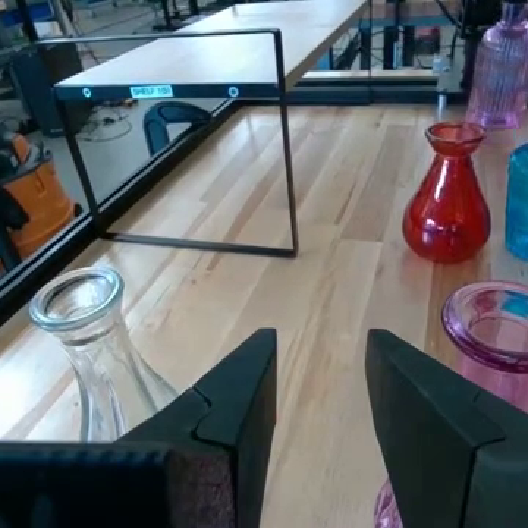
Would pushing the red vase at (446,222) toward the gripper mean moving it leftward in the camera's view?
yes
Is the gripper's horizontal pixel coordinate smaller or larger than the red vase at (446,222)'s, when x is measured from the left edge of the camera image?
smaller
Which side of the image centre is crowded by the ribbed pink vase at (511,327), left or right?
right
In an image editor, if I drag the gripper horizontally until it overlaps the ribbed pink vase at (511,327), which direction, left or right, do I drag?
right
